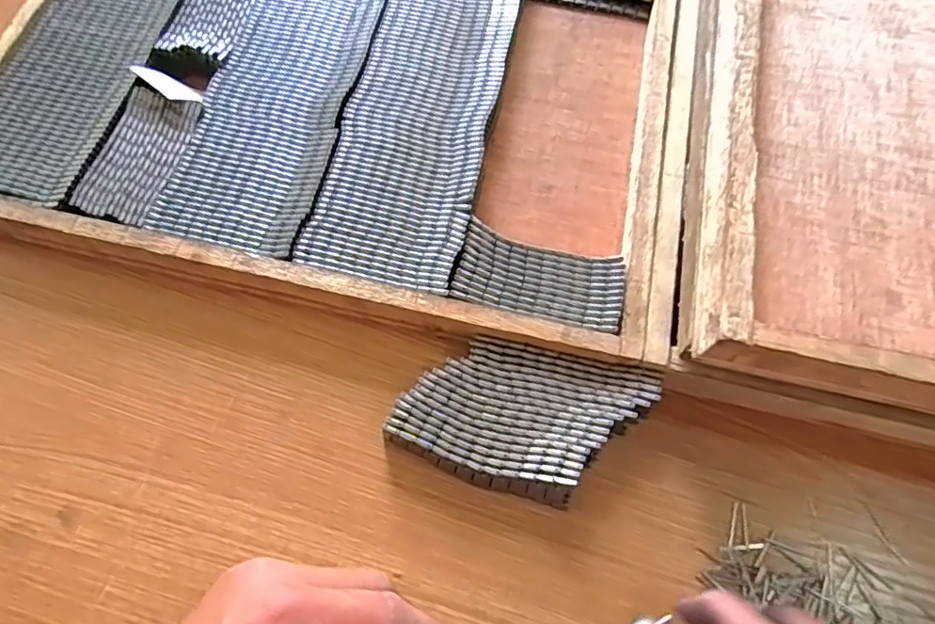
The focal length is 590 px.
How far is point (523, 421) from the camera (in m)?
0.270
